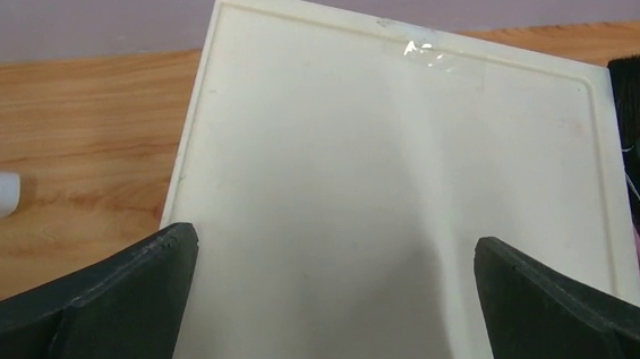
left shift needed to align gripper with the black fan brush? Answer yes or no.

No.

Guess how far the black fan brush is from the lens. I need it in centimeters.

21 centimeters from the camera.

